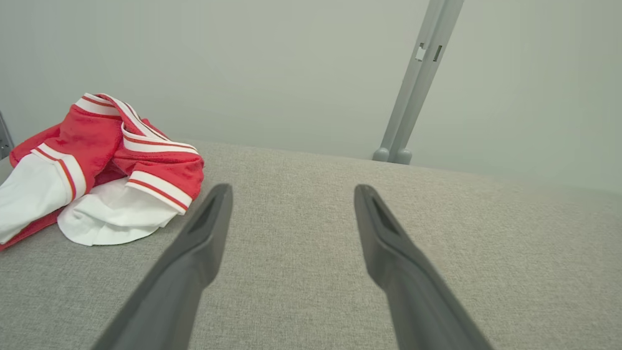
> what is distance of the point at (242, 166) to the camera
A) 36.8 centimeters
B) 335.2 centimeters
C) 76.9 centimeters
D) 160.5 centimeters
A
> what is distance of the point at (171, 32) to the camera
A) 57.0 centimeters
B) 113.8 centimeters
A
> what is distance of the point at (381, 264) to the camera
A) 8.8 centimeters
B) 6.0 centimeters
A
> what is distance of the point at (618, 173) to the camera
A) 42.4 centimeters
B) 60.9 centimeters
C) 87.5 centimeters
C
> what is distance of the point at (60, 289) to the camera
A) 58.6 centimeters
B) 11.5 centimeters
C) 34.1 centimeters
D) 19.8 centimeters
D
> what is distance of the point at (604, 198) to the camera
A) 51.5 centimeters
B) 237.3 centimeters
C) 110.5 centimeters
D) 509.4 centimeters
A
